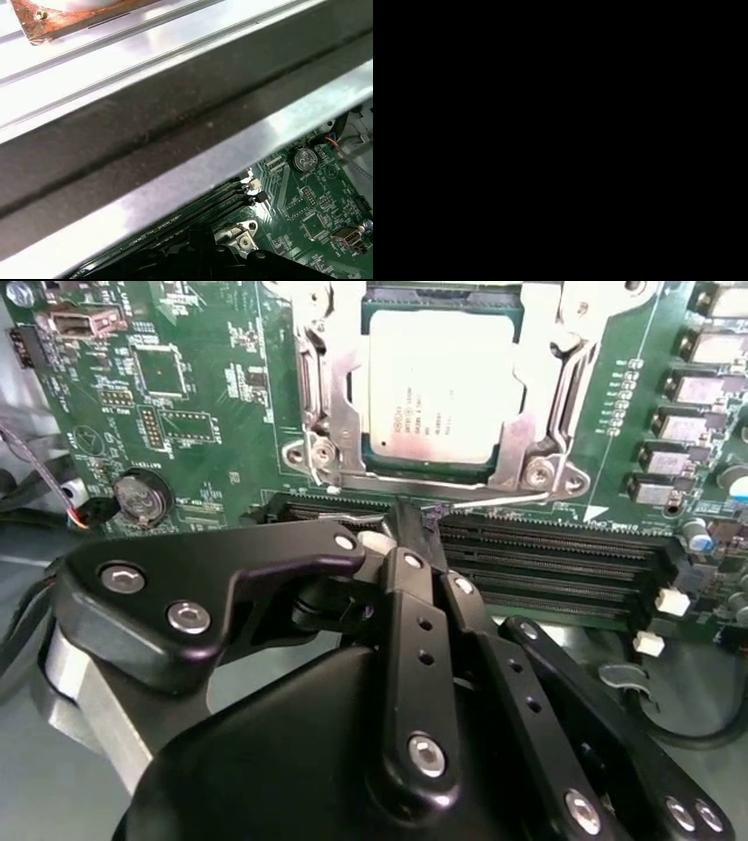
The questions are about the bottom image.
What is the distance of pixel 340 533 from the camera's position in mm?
116

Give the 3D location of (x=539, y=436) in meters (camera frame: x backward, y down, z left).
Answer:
(-0.135, -0.036, -0.049)

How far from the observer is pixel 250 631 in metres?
0.098

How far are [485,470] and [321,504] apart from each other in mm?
60

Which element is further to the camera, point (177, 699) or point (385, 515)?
point (385, 515)

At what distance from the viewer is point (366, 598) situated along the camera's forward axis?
113 millimetres

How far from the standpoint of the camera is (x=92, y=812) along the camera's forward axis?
0.131 metres

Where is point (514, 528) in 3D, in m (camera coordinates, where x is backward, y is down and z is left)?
(-0.160, -0.010, -0.049)

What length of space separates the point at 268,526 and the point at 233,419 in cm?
7.3

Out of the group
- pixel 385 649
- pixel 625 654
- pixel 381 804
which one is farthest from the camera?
pixel 625 654

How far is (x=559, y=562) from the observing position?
163mm

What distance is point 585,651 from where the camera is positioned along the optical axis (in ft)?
0.596

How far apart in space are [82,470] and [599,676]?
21.8 cm

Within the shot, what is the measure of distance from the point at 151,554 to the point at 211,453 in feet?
0.328

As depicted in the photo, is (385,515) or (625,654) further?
(625,654)

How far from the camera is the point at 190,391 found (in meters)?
0.156

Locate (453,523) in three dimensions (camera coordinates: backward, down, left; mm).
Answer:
(-162, -12, -28)

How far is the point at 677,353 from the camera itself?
0.120 metres

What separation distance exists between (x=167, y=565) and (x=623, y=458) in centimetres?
13.1

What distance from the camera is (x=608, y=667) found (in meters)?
0.170

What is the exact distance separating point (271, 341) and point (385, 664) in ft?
0.359

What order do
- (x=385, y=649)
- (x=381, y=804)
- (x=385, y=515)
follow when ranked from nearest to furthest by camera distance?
1. (x=381, y=804)
2. (x=385, y=649)
3. (x=385, y=515)

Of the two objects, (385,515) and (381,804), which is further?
(385,515)
